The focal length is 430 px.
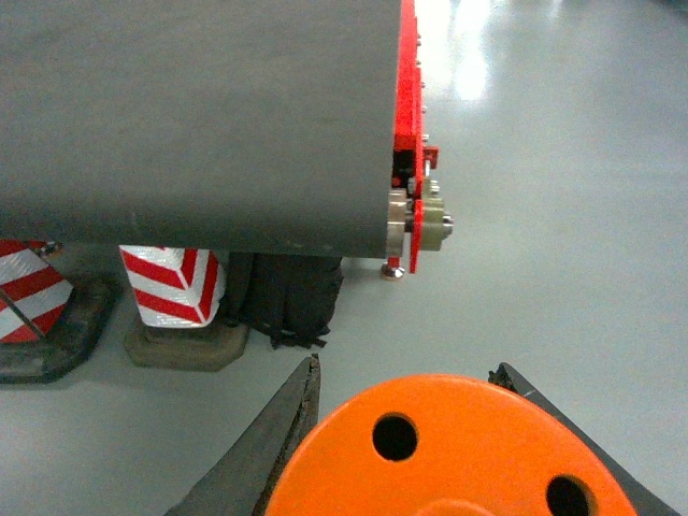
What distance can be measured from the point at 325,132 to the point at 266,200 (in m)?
0.152

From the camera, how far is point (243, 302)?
3.962 ft

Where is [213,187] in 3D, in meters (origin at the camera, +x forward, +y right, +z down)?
(0.512, -0.166, -0.094)

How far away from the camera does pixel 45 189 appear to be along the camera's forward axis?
52.6 centimetres

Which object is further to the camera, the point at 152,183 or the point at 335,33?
the point at 335,33

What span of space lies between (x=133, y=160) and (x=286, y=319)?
0.739 m

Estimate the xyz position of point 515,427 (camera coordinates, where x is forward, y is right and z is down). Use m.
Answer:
(0.064, 0.025, 0.025)

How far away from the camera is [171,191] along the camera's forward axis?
0.512 meters

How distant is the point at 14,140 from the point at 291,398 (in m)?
0.723

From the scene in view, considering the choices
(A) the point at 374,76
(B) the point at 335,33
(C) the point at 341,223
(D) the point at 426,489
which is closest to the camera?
(D) the point at 426,489

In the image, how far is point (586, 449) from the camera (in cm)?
6.3

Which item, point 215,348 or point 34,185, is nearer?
point 34,185

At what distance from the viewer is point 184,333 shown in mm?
1260

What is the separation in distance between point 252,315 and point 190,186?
30.44 inches

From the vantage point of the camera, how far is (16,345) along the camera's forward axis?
120.7cm

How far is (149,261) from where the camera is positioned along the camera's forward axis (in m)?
1.051

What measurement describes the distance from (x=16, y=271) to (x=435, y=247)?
1155 millimetres

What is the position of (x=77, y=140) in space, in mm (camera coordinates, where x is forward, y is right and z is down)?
(596, -386, -176)

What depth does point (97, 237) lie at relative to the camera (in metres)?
0.541

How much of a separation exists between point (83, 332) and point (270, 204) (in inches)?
41.98

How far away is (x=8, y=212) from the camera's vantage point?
0.531 m

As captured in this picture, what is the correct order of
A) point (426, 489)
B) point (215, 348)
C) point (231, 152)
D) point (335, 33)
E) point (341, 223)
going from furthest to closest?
point (215, 348) → point (335, 33) → point (231, 152) → point (341, 223) → point (426, 489)

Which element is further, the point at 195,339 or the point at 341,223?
the point at 195,339
